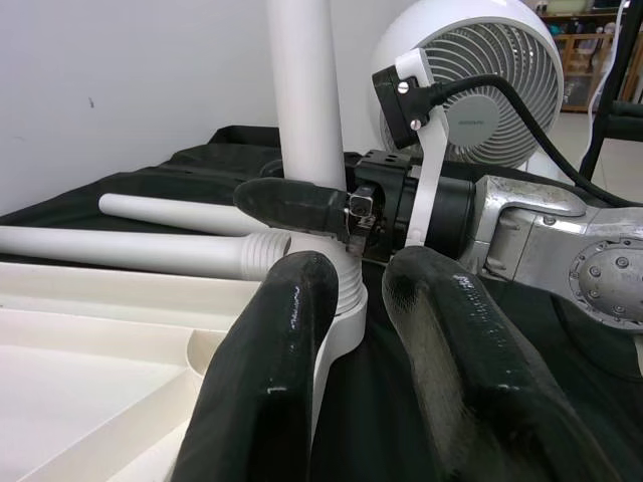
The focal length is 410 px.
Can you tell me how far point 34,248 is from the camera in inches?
13.96

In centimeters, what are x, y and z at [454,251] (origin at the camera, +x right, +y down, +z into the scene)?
(6.8, 0.5, 21.5)

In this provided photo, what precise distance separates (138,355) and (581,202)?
0.845 ft

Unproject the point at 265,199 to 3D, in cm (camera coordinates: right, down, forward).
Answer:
(-3.0, -2.2, 20.8)

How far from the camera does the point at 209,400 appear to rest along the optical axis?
60 millimetres

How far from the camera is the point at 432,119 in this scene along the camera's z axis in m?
0.199

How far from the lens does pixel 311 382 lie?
63 millimetres

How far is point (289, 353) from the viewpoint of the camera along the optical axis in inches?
2.45

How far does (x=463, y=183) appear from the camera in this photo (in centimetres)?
21.5

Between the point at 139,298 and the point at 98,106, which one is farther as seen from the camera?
the point at 98,106

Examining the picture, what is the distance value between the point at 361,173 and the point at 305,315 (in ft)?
0.496

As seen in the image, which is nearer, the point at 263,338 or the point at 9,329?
the point at 263,338

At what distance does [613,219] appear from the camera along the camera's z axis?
7.53 inches

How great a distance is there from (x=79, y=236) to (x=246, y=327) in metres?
0.337

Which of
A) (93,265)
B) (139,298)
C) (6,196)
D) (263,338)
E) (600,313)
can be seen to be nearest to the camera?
(263,338)

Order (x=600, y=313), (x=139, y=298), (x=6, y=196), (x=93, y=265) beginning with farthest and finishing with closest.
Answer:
(x=6, y=196) > (x=93, y=265) > (x=139, y=298) > (x=600, y=313)

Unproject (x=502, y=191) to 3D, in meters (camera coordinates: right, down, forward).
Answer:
(0.089, -0.025, 0.204)

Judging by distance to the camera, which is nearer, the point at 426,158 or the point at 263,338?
the point at 263,338

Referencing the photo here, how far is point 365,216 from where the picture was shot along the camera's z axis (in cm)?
20.1

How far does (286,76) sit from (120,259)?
0.694ft

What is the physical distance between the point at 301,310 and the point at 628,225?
186mm

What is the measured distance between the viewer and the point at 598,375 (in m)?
0.258

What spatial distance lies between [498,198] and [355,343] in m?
0.134
